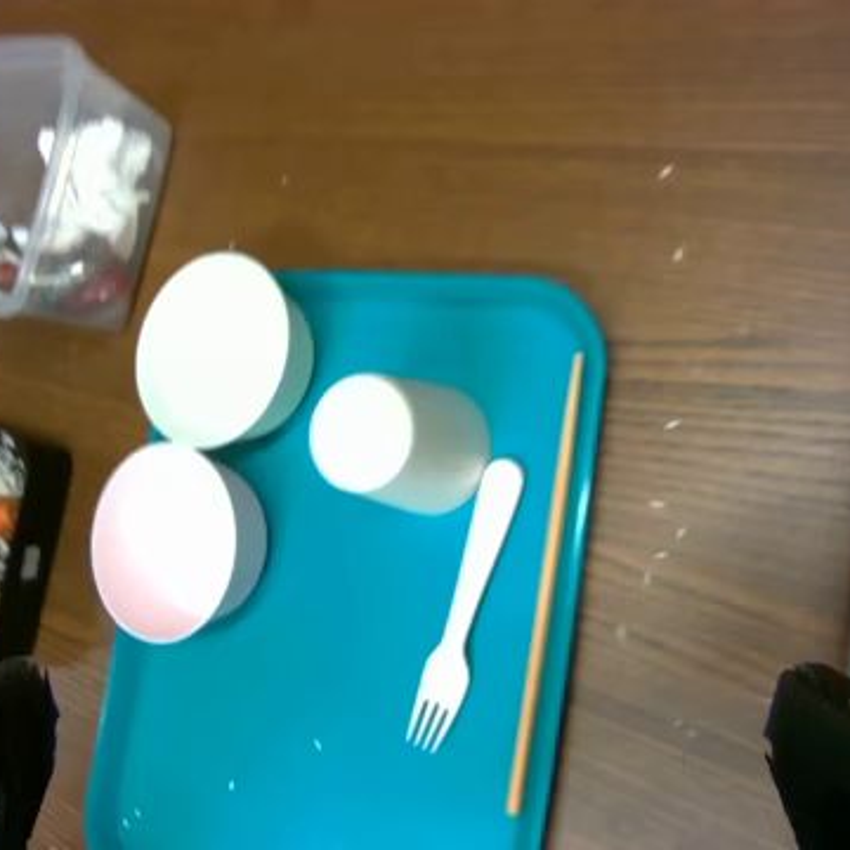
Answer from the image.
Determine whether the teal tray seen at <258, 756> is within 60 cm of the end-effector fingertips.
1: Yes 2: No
1

